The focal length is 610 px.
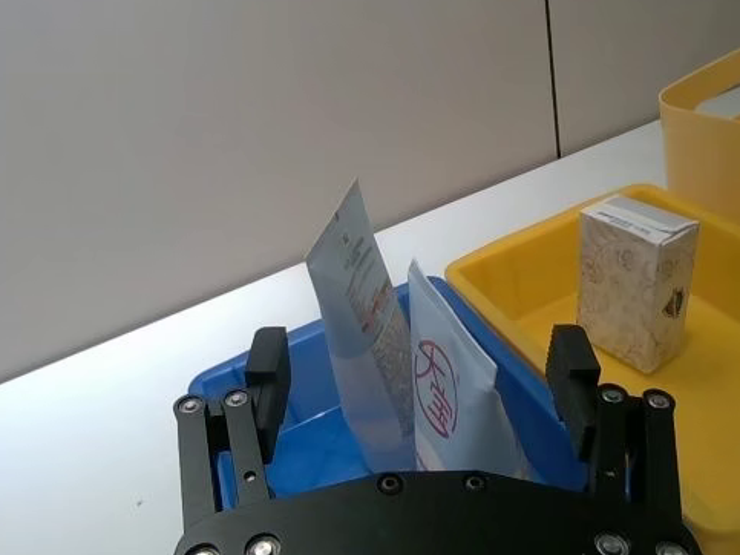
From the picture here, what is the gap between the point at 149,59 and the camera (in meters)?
0.449

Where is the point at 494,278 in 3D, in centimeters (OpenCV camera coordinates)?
(8.4, 0.0, 40.4)

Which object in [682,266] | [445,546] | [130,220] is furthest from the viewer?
[130,220]

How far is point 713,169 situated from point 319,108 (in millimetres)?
314

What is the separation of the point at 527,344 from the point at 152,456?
0.264 m

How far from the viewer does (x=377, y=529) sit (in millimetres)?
110

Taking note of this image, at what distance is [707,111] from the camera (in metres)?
0.733

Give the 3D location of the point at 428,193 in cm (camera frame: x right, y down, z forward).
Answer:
(6.1, -8.6, 62.1)

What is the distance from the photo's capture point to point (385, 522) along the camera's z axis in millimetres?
111

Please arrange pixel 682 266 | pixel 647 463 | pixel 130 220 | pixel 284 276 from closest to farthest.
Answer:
1. pixel 647 463
2. pixel 682 266
3. pixel 130 220
4. pixel 284 276

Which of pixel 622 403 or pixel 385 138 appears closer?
pixel 622 403

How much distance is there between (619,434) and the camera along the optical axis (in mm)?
142

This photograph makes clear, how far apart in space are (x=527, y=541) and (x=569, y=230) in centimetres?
34.5

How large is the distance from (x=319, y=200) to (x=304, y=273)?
0.232 feet

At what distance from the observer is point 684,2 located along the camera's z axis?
0.652m

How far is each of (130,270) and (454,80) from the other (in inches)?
13.45

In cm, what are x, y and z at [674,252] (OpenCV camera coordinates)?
(16.5, -1.4, 31.8)

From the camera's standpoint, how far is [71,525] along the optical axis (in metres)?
0.373

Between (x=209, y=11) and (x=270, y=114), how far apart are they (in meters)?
0.091

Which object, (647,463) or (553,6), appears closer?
(647,463)

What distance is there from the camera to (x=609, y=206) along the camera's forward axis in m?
0.343

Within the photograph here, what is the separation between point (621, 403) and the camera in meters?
0.148
